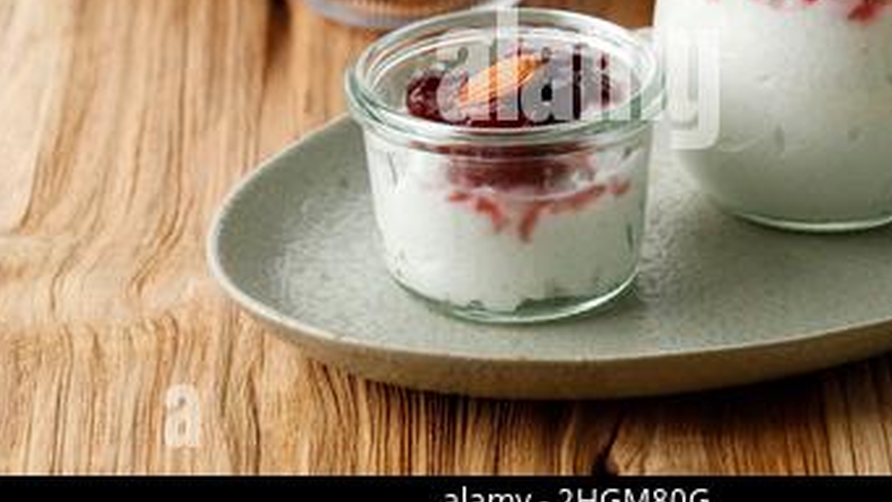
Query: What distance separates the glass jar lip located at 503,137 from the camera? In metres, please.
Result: 0.744 metres.
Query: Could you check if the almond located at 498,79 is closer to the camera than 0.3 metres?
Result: no
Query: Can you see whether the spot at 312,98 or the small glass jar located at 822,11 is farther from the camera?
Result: The spot at 312,98 is deeper.
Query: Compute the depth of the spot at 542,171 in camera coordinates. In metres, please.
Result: Roughly 0.750 metres.
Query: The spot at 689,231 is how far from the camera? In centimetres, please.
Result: It's about 80.9 centimetres away.
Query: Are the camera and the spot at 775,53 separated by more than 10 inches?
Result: yes
